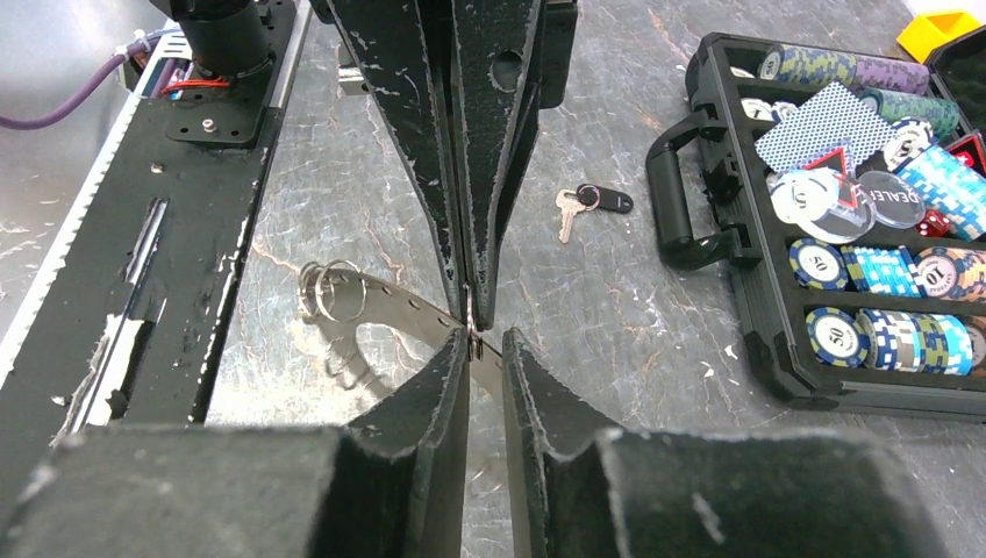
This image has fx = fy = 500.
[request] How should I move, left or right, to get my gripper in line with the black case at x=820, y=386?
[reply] Right
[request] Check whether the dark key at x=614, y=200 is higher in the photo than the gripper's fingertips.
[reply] Yes
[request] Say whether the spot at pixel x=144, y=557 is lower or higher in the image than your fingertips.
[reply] Lower
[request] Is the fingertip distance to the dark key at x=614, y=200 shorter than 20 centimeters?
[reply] No
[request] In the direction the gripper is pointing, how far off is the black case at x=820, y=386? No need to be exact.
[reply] 0.05 meters
